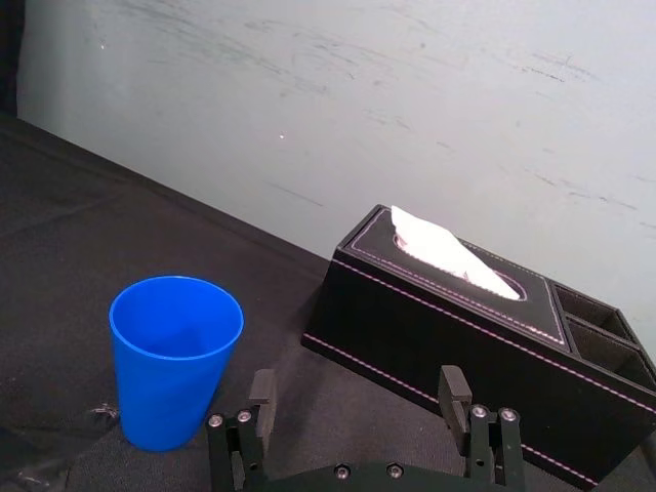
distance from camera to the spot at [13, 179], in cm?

40.5 cm

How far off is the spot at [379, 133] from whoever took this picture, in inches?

25.5 in

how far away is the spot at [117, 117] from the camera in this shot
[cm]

80.4 cm

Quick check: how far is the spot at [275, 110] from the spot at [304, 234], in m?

0.225 m

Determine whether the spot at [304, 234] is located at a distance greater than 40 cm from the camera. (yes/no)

yes

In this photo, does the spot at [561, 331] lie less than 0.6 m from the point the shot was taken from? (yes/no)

yes

